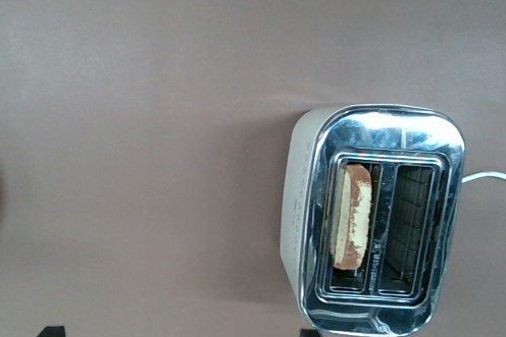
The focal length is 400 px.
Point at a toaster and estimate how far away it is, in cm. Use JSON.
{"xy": [406, 147], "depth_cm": 38.5}
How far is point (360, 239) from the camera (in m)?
0.362
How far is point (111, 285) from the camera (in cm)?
61.8
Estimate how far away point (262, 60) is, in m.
0.547
